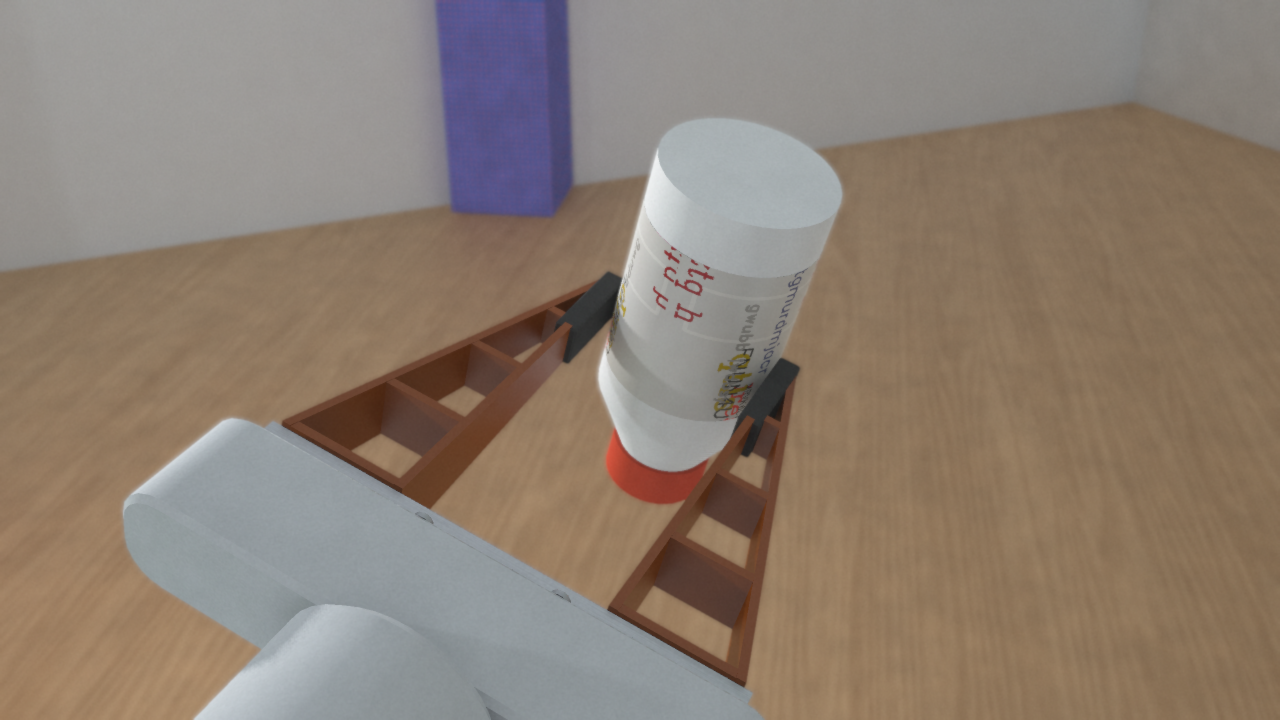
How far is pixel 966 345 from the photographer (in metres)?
2.275

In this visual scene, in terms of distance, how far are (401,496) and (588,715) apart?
0.067 m

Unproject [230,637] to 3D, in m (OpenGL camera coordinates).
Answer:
(-0.502, -0.340, -1.567)

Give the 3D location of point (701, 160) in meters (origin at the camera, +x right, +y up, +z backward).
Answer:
(0.015, 0.050, -0.319)

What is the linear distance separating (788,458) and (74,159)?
1613 mm

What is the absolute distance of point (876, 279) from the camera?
8.346 feet

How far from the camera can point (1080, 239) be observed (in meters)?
2.728

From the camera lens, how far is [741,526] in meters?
0.312

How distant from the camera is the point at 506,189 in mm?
2856

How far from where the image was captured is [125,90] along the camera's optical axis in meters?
2.570

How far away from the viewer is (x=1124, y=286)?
250.3 cm

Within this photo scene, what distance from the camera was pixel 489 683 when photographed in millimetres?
242

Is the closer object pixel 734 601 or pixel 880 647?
pixel 734 601

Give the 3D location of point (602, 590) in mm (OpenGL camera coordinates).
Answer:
(-48, -297, -1646)

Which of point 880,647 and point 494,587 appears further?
point 880,647

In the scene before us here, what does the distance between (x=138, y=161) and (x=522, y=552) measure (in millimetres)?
1432

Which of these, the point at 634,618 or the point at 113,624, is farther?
the point at 113,624

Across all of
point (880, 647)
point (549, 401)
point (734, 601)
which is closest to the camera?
point (734, 601)

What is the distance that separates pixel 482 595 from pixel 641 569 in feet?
0.123

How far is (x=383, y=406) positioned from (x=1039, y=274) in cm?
241.8

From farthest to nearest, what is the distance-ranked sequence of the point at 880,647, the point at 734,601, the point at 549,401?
the point at 549,401 → the point at 880,647 → the point at 734,601

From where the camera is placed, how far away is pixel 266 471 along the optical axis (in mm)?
268

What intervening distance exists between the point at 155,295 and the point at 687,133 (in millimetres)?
2377
